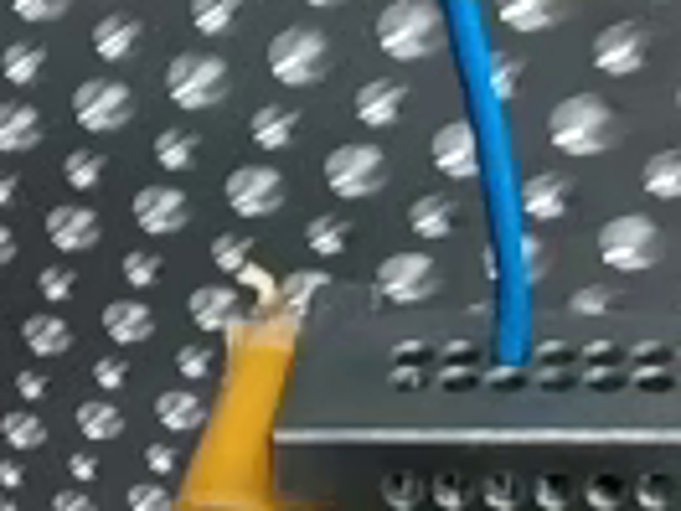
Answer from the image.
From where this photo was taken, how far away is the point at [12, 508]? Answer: approximately 33.7 cm
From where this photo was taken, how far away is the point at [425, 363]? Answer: approximately 11.8 cm
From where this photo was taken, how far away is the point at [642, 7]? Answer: approximately 19.9 cm
